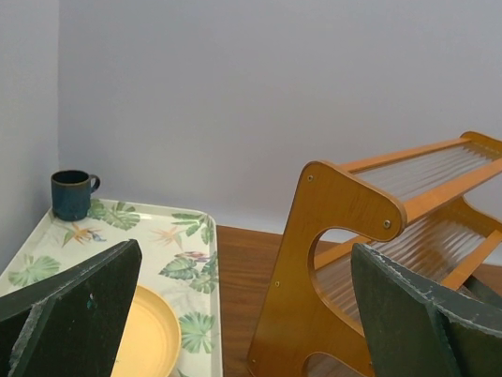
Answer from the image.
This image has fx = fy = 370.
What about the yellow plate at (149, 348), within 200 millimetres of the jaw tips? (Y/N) N
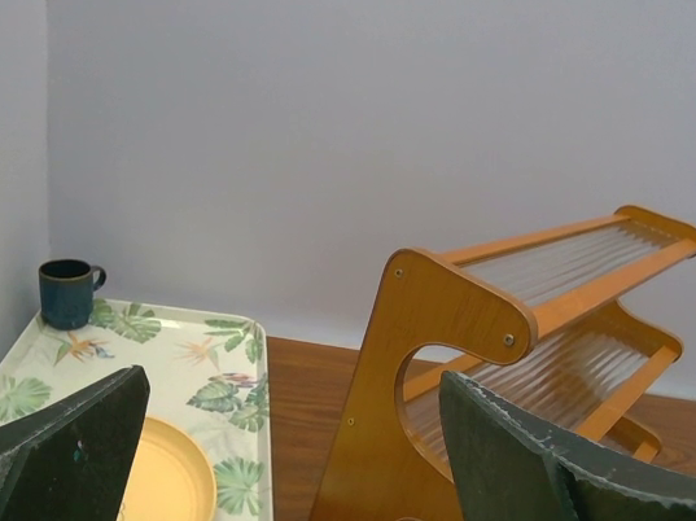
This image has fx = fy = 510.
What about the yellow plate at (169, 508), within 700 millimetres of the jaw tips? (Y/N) Y
